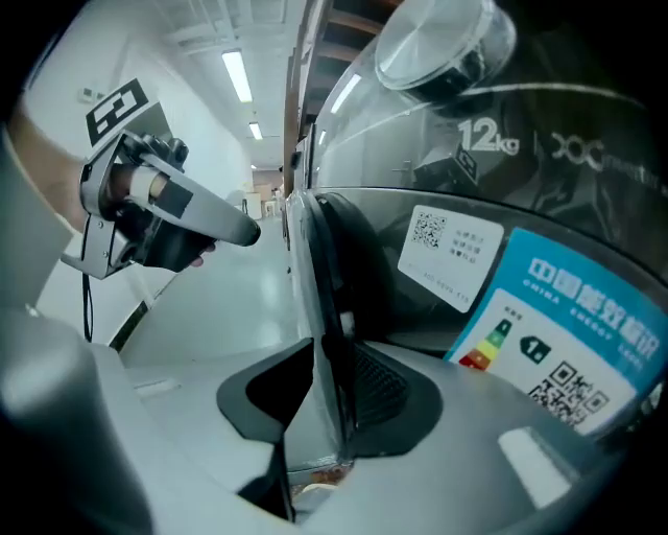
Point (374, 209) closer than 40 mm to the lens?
No.
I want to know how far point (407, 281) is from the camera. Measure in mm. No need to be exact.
About 76 mm.
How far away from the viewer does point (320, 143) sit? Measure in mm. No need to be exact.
About 202 mm.
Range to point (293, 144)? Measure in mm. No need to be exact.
About 1386 mm.
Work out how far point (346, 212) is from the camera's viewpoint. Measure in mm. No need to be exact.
About 131 mm.
